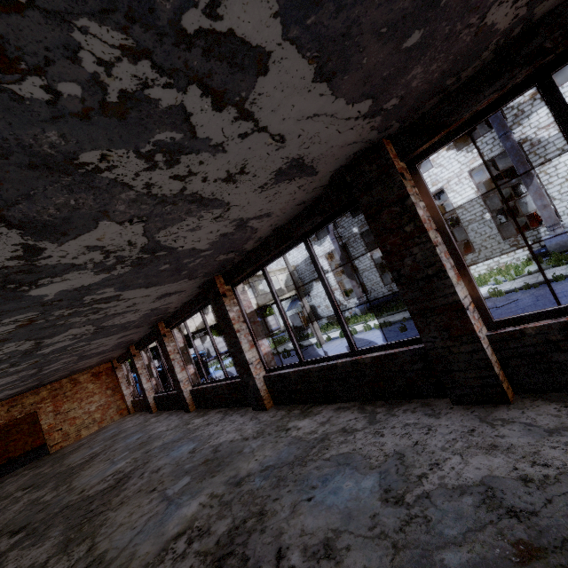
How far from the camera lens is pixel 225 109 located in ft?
6.29

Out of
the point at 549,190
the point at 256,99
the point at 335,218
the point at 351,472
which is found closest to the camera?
the point at 256,99

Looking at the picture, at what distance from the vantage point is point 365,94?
2.37 meters

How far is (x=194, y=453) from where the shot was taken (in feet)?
17.9

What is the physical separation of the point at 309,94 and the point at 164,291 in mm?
4978

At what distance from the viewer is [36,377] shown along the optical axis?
10.5 meters

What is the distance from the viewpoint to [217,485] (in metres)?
3.86

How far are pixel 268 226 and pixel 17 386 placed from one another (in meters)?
12.4

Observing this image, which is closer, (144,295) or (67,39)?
(67,39)

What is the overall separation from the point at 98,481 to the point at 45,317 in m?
4.27

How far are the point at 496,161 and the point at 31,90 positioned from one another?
1634 inches

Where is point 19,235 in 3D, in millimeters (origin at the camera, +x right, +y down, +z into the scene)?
(-2139, -392, 2301)

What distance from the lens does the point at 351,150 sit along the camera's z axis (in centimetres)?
325

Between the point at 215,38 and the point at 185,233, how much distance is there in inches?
95.1

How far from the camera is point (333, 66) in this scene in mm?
1935

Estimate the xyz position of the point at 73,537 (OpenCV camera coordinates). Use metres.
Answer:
(-3.08, 3.70, 4.15)

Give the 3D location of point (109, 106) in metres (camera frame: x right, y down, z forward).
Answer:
(-0.96, -0.97, 1.56)

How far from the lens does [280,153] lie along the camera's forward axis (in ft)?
8.87

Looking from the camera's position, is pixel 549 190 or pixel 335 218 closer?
pixel 335 218

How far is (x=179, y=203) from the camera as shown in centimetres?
284

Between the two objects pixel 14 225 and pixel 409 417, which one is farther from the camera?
pixel 409 417

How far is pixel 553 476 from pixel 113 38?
3689mm

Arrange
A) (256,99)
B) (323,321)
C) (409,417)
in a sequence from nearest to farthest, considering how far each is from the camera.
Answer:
(256,99), (409,417), (323,321)
